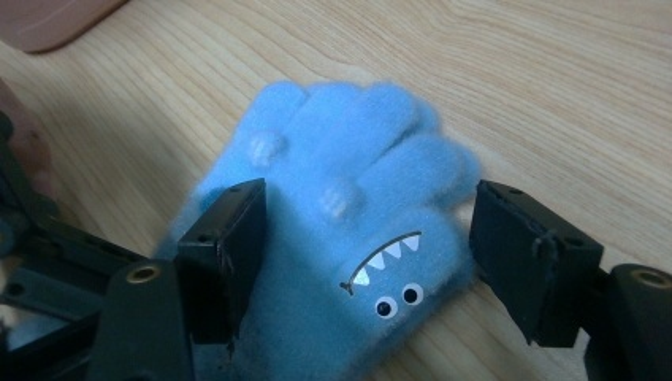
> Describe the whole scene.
A fuzzy blue glove with a cartoon monster face, including two eyes and a row of pointed teeth, lies on a light wood-grain surface. The black jaws of a gripper are on either side of it. Part of a brownish-pink object is visible in the top left corner.
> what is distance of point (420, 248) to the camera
92 millimeters
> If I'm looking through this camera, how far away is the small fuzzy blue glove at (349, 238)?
96 millimeters
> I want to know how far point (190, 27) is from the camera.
179 millimeters
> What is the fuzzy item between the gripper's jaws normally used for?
Keeping a hand warm.
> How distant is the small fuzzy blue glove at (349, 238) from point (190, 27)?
151 millimeters
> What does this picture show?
A gripper's black jaws are positioned around a blue fuzzy glove with a monster face on a light wooden surface.
